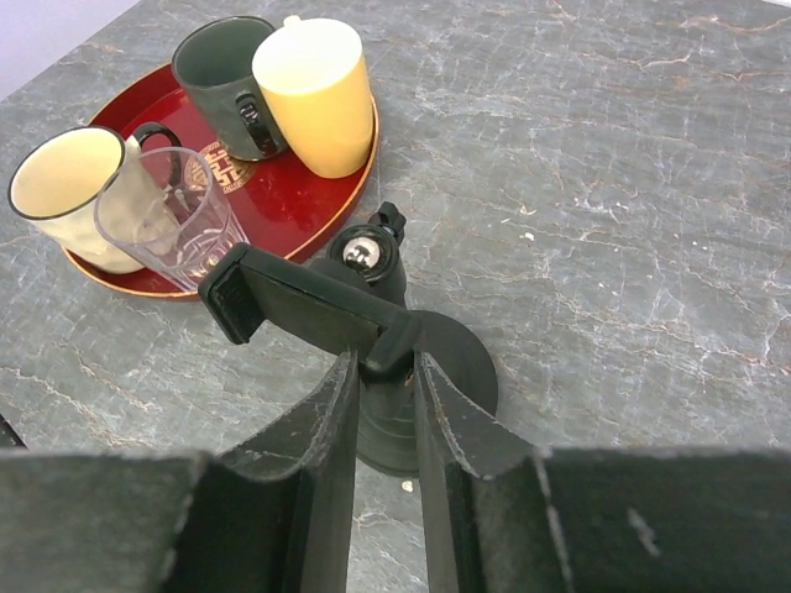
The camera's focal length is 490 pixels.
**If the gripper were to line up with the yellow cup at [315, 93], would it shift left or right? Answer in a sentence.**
I'd say left.

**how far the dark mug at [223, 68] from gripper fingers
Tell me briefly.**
15.2 inches away.

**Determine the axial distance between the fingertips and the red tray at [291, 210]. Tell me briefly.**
Estimated 9.7 inches.

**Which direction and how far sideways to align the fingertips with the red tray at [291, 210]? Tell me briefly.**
3.3 inches left, approximately.

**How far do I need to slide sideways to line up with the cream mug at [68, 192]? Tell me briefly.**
Roughly 9.8 inches left for the cream mug at [68, 192].

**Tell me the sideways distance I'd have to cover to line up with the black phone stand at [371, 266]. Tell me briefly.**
Roughly 0.2 inches left.

